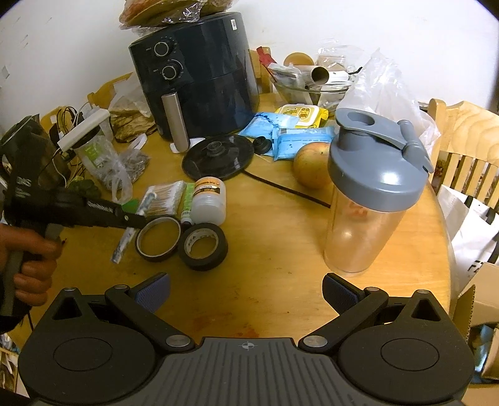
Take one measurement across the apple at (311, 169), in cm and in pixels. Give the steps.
Real size ~ 7.2 cm
Opposite edges: (311, 142), (311, 189)
Apparent size = 189 - 142 = 47 px
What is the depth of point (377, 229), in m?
0.185
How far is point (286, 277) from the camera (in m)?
0.288
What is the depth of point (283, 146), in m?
0.405
